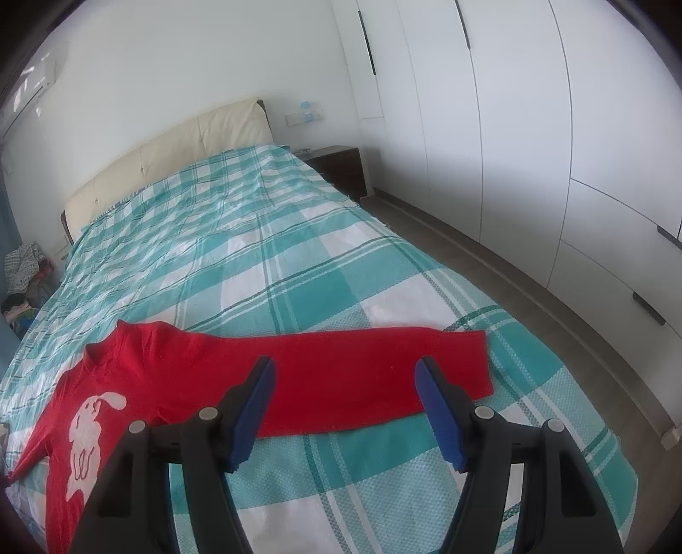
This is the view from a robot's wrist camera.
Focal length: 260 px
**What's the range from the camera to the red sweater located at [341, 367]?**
233 millimeters

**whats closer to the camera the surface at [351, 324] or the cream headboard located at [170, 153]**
the surface at [351, 324]

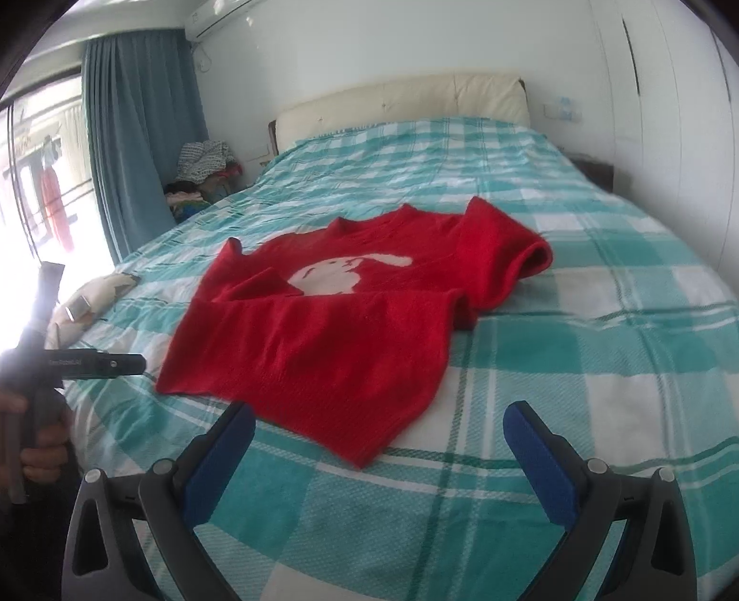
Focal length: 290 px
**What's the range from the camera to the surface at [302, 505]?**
140 millimeters

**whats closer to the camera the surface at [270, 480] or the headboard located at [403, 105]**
the surface at [270, 480]

